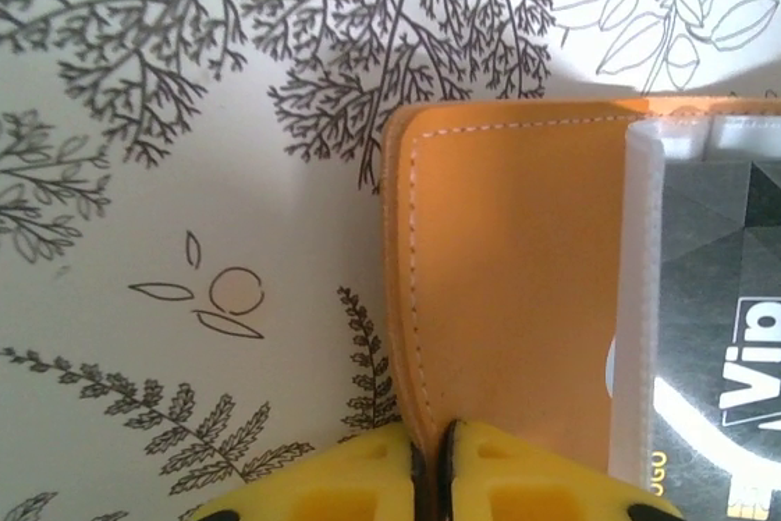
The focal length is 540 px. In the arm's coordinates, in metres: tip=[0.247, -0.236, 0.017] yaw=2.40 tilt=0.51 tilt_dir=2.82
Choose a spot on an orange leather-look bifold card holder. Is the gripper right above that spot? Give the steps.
Orange leather-look bifold card holder: pixel (504, 190)
Where the gripper would land: (431, 448)
Error right in the image ~ 0.015 m
Error up in the image ~ 0.043 m
Image right, in the arm's axes = (cos(yaw), sin(yaw)) = (cos(2.40), sin(2.40)) = (-0.737, 0.675)
Image up, in the arm's axes = (-sin(yaw), cos(yaw)) = (-0.675, -0.737)
Move = error right * image right + error up * image up = 0.015 * (-0.737, 0.675) + 0.043 * (-0.675, -0.737) = (-0.040, -0.022) m
Goal = tip + move = (0.247, -0.236) + (-0.040, -0.022) = (0.207, -0.258) m
Length of the move = sqrt((-0.040)**2 + (-0.022)**2) = 0.046 m
Lined up (within 0.02 m)? 0.046 >= 0.02, so no
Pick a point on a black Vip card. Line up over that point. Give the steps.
Black Vip card: pixel (758, 445)
Where the gripper would land: (431, 448)
Error right in the image ~ 0.076 m
Error up in the image ~ -0.017 m
Image right, in the arm's axes = (cos(yaw), sin(yaw)) = (cos(2.40), sin(2.40)) = (-0.737, 0.675)
Image up, in the arm's axes = (-sin(yaw), cos(yaw)) = (-0.675, -0.737)
Move = error right * image right + error up * image up = 0.076 * (-0.737, 0.675) + (-0.017) * (-0.675, -0.737) = (-0.045, 0.064) m
Goal = tip + move = (0.247, -0.236) + (-0.045, 0.064) = (0.202, -0.172) m
Length of the move = sqrt((-0.045)**2 + 0.064**2) = 0.078 m
Lined up to begin with (within 0.02 m)? 0.078 >= 0.02, so no
